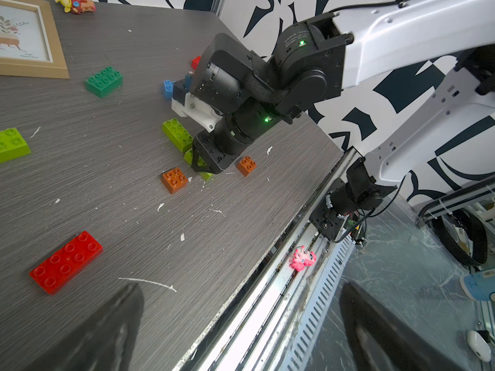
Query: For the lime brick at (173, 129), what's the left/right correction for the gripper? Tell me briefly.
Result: From here, 0.127 meters left.
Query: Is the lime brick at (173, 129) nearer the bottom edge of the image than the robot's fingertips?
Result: No.
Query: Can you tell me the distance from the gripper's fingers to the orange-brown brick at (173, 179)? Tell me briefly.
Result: About 0.288 meters straight-line.
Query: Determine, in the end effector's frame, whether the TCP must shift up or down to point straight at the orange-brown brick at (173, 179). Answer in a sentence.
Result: The gripper should go down.
